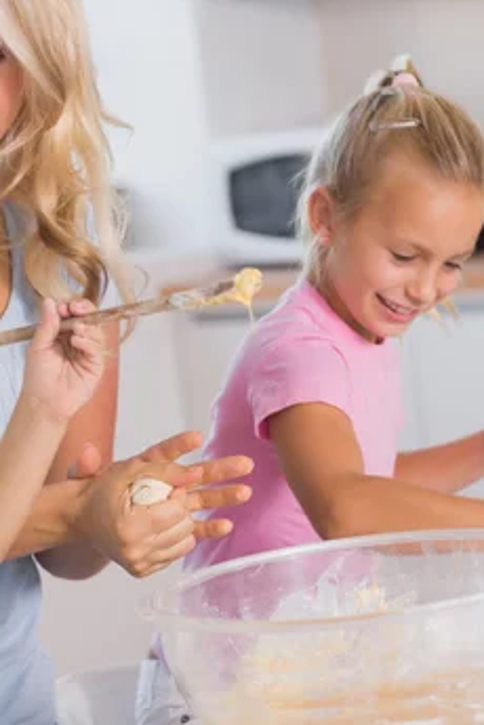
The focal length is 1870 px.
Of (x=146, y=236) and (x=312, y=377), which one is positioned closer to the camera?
(x=312, y=377)

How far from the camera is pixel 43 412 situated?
5.25 feet

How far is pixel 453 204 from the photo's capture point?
185 cm

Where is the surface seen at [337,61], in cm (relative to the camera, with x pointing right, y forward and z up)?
(22, 430, 69)

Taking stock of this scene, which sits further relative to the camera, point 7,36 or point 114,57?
point 114,57

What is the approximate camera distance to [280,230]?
393 centimetres

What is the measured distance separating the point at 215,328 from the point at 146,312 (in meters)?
2.37

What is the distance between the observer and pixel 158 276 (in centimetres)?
395

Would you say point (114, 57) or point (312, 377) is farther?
point (114, 57)

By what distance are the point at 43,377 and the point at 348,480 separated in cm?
31

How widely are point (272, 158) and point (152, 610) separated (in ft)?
8.62

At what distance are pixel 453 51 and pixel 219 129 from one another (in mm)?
537

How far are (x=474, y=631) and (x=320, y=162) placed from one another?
0.78 metres

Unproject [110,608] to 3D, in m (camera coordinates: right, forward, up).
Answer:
(-0.26, 3.62, -0.48)

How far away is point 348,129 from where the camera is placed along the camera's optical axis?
191cm

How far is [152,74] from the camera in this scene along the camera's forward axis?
4107 millimetres

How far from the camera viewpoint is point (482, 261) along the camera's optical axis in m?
3.63

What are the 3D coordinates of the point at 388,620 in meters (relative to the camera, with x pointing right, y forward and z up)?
(0.10, 1.25, -0.17)

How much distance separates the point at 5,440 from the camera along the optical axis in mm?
1609

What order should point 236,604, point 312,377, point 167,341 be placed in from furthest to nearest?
point 167,341
point 312,377
point 236,604

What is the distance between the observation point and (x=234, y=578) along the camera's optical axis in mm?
1490

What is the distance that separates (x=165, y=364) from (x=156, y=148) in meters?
0.53

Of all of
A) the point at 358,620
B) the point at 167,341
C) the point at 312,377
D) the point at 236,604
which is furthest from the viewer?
the point at 167,341
